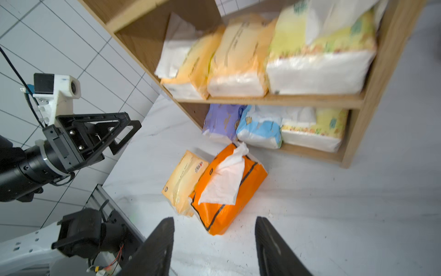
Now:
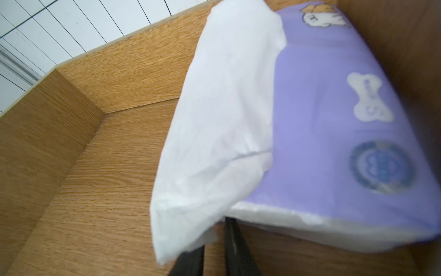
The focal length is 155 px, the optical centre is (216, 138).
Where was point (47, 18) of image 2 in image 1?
out of view
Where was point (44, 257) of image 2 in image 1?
out of view
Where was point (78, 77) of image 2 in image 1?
out of view
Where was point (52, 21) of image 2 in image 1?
out of view
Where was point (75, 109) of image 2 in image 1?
out of view
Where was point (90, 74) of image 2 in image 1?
out of view
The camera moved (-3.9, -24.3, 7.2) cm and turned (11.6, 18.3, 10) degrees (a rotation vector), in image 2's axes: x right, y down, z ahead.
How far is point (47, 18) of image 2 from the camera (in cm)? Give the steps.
In image 1: out of view, so can't triangulate
Depth ≈ 36.0 cm
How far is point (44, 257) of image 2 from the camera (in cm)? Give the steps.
In image 1: out of view, so can't triangulate
Depth ≈ 13.9 cm
